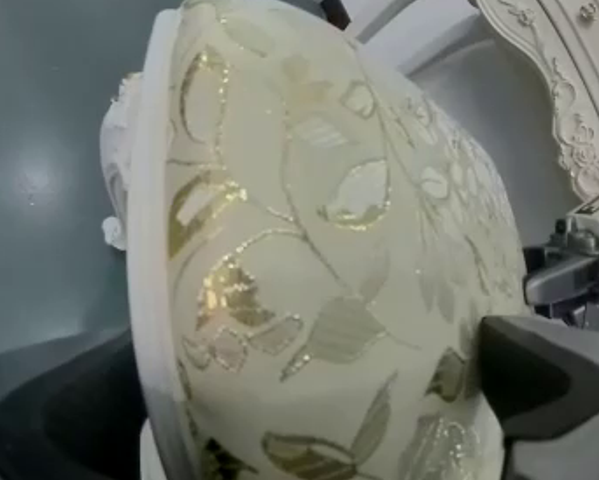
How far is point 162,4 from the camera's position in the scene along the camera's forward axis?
1.537 ft

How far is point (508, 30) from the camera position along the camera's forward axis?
10.80 inches

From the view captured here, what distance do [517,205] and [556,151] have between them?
1.591 ft

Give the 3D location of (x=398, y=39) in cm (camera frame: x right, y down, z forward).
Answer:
(37.5, -77.0, 79.3)

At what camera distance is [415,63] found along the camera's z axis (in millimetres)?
702

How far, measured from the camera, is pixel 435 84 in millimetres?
763

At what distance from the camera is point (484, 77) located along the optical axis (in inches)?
24.85

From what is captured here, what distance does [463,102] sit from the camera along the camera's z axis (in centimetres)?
71.8

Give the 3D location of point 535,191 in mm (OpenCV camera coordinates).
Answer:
(735, -127, 633)

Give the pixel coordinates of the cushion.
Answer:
[328, 317]

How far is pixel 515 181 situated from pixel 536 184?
0.069m

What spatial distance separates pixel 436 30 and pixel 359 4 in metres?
0.416

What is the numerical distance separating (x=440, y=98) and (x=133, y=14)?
96.2cm

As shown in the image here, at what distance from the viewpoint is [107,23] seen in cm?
38.5

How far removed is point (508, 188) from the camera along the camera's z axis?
700 mm
